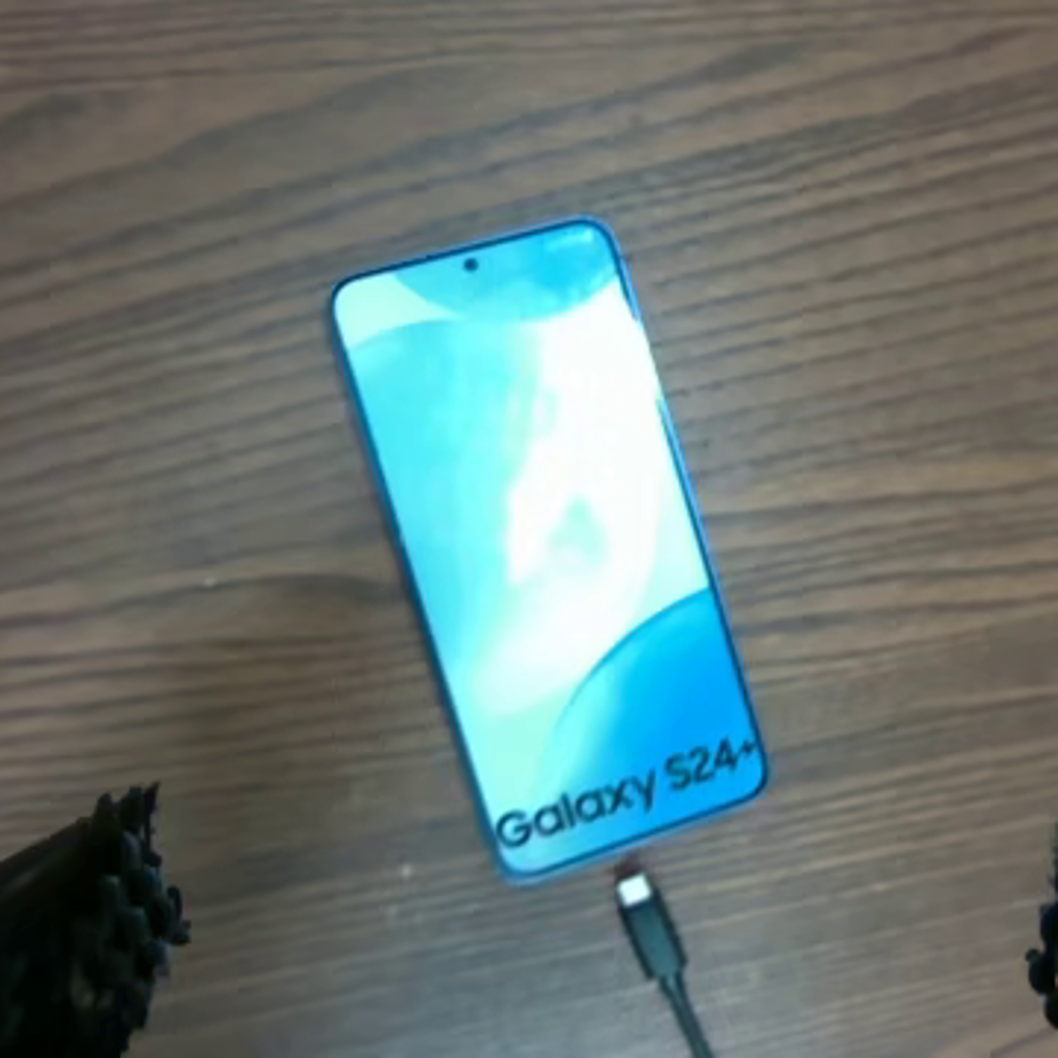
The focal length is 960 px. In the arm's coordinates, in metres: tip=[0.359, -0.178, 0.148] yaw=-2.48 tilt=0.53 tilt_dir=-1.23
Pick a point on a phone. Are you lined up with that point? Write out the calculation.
Phone: pixel (533, 483)
Spot straight below the gripper: (501, 688)
Gap right in the picture ~ 0.006 m
Gap up in the picture ~ 0.052 m
Picture right, in the arm's axes = (cos(yaw), sin(yaw)) = (cos(-2.48), sin(-2.48)) = (-0.789, -0.614)
Picture up, in the arm's axes = (-sin(yaw), cos(yaw)) = (0.614, -0.789)
Move = gap right * picture right + gap up * picture up = 0.006 * (-0.789, -0.614) + 0.052 * (0.614, -0.789) = (0.027, -0.045) m
Goal = tip + move = (0.359, -0.178) + (0.027, -0.045) = (0.386, -0.223) m
Distance to move = sqrt(0.027**2 + (-0.045)**2) = 0.052 m
Lined up (within 0.02 m)? 0.052 >= 0.02, so no
